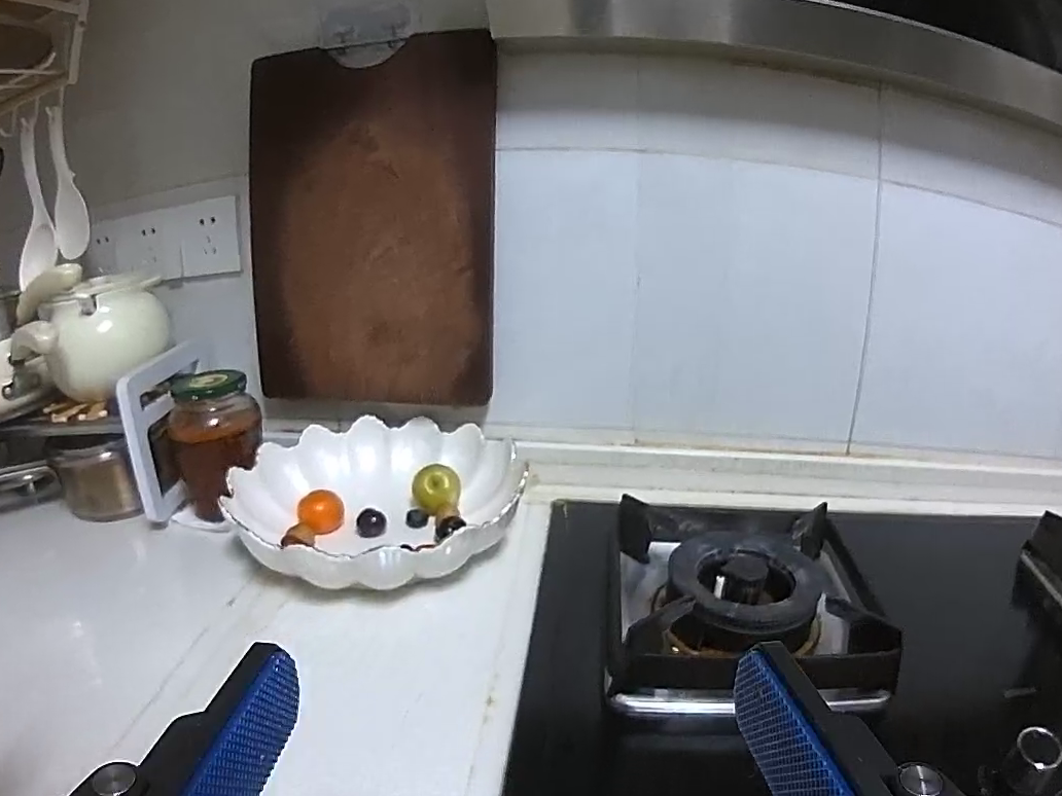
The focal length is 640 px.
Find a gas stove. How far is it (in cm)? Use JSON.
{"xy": [1019, 654], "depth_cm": 38.6}
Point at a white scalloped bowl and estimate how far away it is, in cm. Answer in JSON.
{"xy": [373, 464], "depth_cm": 67.6}
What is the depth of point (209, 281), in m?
0.665
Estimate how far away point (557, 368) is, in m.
0.664
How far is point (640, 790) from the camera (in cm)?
32.4
